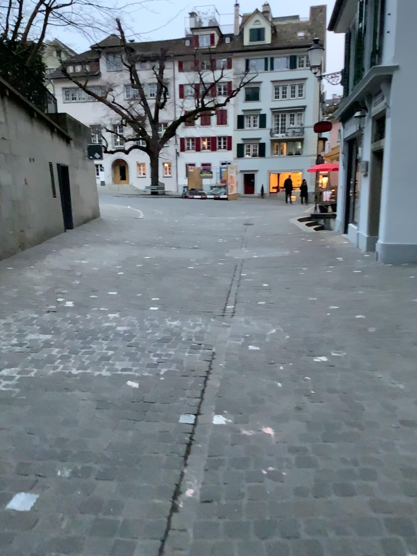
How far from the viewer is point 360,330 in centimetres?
404

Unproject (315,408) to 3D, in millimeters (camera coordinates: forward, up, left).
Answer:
(2709, -805, -633)

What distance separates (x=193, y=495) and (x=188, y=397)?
0.94m

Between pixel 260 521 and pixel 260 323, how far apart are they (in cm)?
265

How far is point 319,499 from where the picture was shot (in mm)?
1936

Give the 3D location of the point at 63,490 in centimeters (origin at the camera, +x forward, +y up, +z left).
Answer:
(203, -97, 64)

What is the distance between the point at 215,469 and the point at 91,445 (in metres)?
0.67

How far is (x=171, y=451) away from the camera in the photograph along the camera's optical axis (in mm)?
2348

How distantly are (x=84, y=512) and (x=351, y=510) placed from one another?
43.0 inches

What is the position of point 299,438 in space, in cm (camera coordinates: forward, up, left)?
(240, -87, -48)

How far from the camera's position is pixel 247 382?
3137 mm

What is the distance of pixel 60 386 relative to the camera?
307 centimetres

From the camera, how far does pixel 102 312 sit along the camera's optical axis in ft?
15.8

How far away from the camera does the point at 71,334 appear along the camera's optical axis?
4.13 metres

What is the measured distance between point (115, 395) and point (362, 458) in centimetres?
154

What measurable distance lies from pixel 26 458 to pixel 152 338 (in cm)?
184

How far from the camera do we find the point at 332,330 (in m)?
4.10

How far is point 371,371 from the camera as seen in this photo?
10.3 ft
